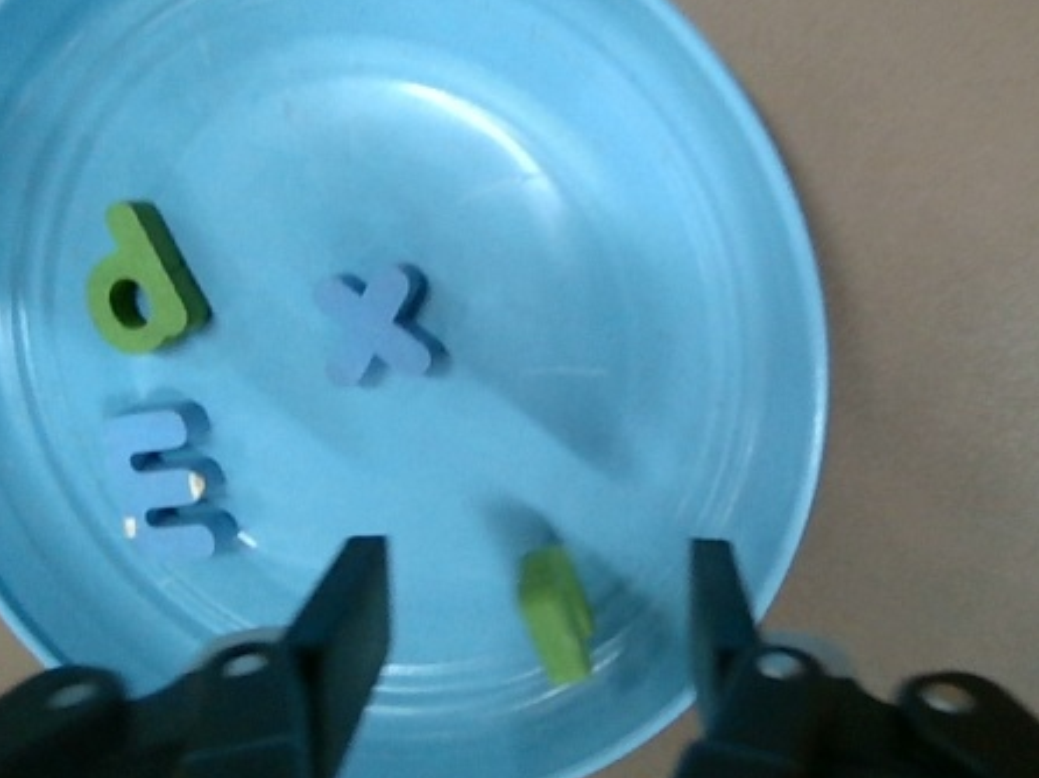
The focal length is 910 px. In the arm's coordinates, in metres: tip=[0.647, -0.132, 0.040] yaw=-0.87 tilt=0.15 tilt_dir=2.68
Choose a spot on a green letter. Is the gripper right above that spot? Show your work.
Green letter: at (557, 611)
Going straight down, the gripper lands at: (567, 532)
Offset right in the picture ≈ 0.000 m
Offset up in the picture ≈ -0.011 m
Picture right, in the arm's axes = (cos(yaw), sin(yaw)) = (cos(-0.87), sin(-0.87)) = (0.645, -0.764)
Picture up, in the arm's axes = (-sin(yaw), cos(yaw)) = (0.764, 0.645)
Move = offset right × picture right + offset up × picture up = 0.000 × (0.645, -0.764) + (-0.011) × (0.764, 0.645) = (-0.008, -0.007) m
New position = tip + move = (0.647, -0.132) + (-0.008, -0.007) = (0.639, -0.139) m
Distance to move = √((-0.008)² + (-0.007)²) = 0.011 m
Lined up (within 0.02 m)? 0.011 < 0.02, so yes
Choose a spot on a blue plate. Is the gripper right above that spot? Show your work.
Blue plate: at (606, 82)
Going straight down, the gripper lands at: (567, 532)
Offset right in the picture ≈ 0.011 m
Offset up in the picture ≈ 0.097 m
Picture right, in the arm's axes = (cos(yaw), sin(yaw)) = (cos(-0.87), sin(-0.87)) = (0.645, -0.764)
Picture up, in the arm's axes = (-sin(yaw), cos(yaw)) = (0.764, 0.645)
Move = offset right × picture right + offset up × picture up = 0.011 × (0.645, -0.764) + 0.097 × (0.764, 0.645) = (0.081, 0.054) m
New position = tip + move = (0.647, -0.132) + (0.081, 0.054) = (0.728, -0.078) m
Distance to move = √(0.081² + 0.054²) = 0.097 m
Lined up (within 0.02 m)? 0.097 ≥ 0.02, so no
